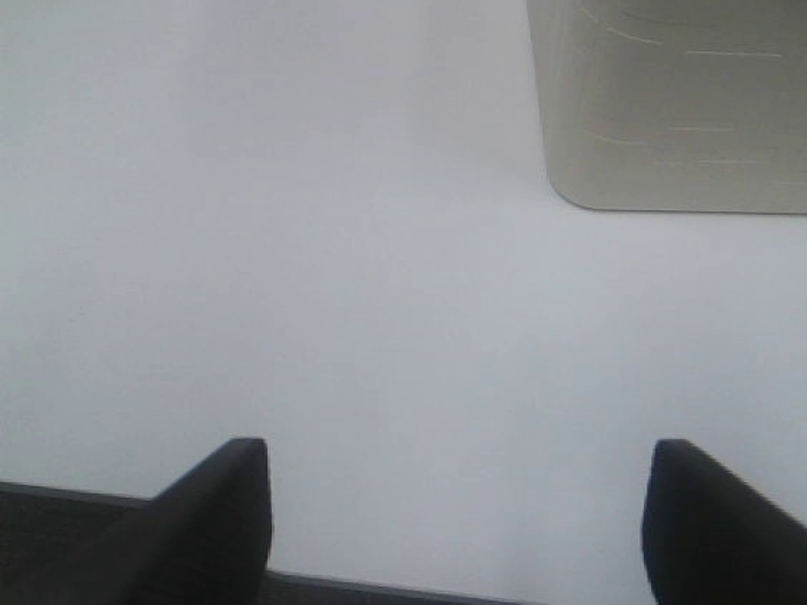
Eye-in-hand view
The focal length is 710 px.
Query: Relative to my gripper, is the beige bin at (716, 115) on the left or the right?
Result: Right
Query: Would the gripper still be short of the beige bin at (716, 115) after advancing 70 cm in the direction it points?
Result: Nope
